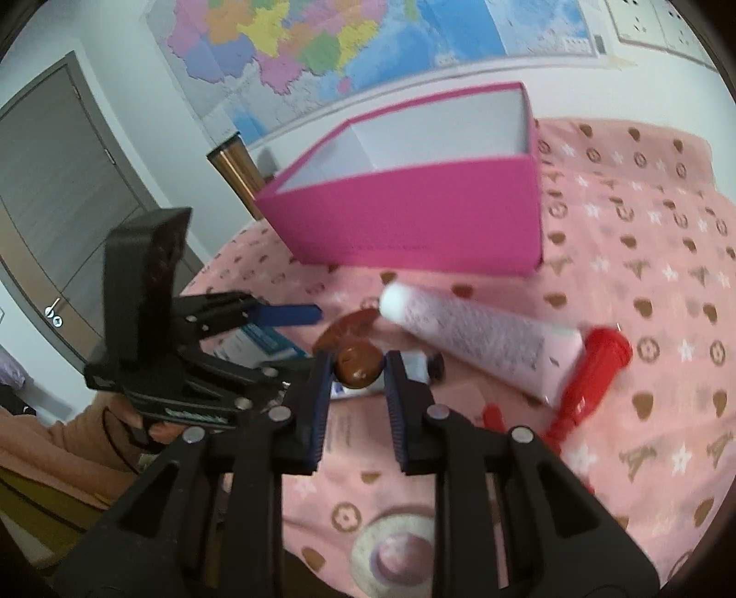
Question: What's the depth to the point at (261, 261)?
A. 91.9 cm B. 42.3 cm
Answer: B

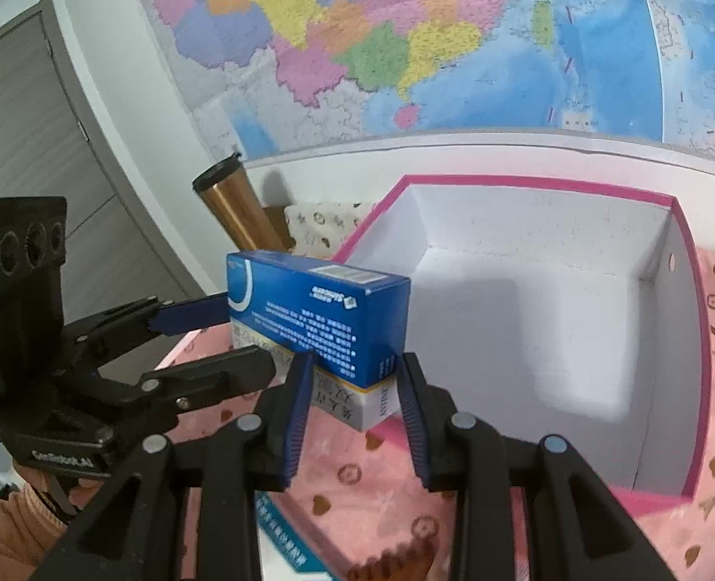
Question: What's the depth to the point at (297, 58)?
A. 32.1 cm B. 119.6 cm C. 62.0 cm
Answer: A

